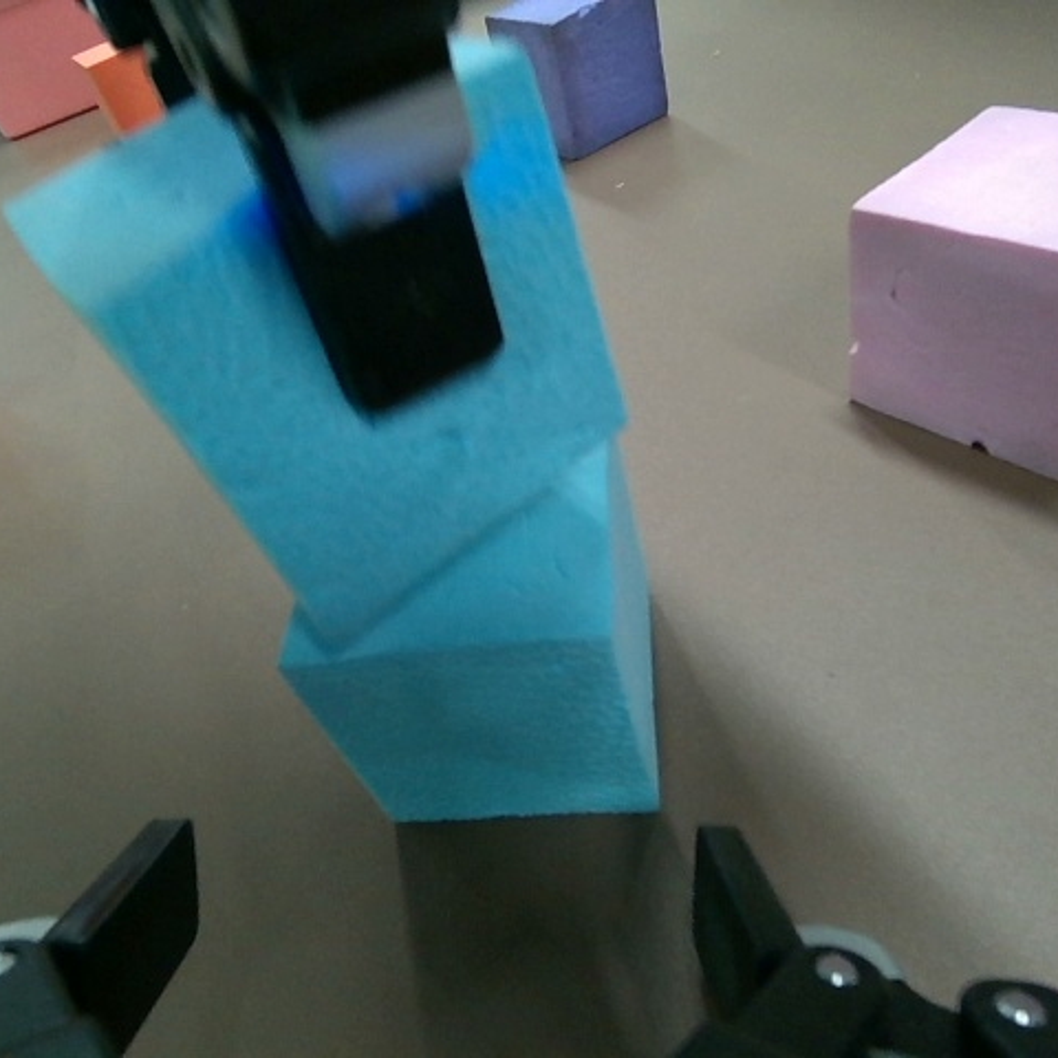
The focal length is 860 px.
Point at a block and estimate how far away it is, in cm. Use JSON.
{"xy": [1030, 263], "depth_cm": 18.3}
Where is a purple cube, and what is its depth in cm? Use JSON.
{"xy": [596, 49], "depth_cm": 39.2}
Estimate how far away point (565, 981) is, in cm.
15.8
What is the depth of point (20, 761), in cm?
23.1
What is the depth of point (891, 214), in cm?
20.3
